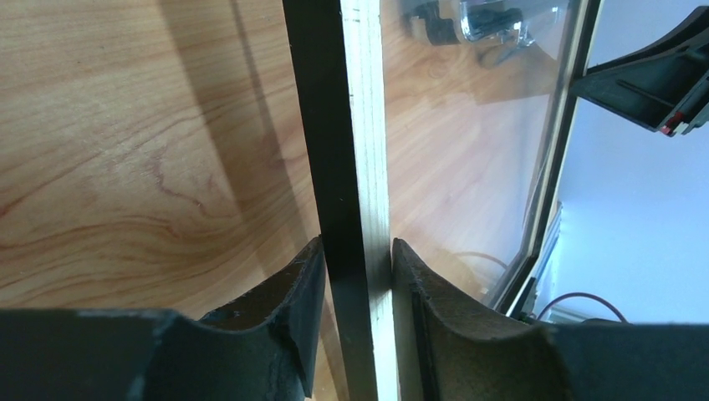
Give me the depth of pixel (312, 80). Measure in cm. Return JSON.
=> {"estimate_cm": 9.9}
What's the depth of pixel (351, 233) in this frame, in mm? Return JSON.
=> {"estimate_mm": 120}
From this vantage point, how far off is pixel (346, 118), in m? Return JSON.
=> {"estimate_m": 0.099}
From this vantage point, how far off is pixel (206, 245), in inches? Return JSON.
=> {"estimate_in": 4.9}
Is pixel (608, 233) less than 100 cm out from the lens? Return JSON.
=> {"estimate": true}
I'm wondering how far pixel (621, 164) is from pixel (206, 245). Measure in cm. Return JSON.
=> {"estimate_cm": 70.3}
